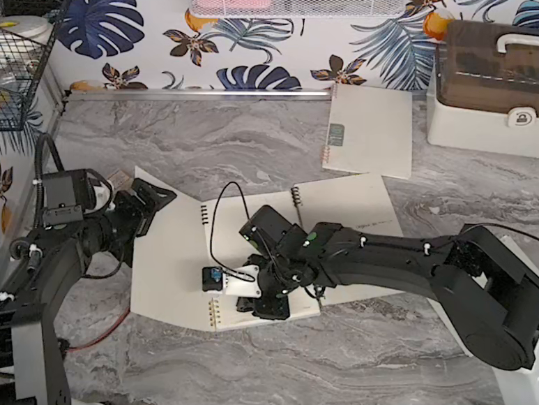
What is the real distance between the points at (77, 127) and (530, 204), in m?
0.990
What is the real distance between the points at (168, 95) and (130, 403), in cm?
71.7
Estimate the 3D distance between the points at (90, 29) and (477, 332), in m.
0.984
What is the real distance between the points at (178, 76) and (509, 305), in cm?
93.2
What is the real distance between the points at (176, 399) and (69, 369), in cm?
18.7
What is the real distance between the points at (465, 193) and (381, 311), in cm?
32.1
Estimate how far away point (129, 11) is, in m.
1.102
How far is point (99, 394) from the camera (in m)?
0.828
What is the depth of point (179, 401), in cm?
82.0
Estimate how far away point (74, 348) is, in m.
0.868
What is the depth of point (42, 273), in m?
0.552
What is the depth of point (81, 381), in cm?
83.9
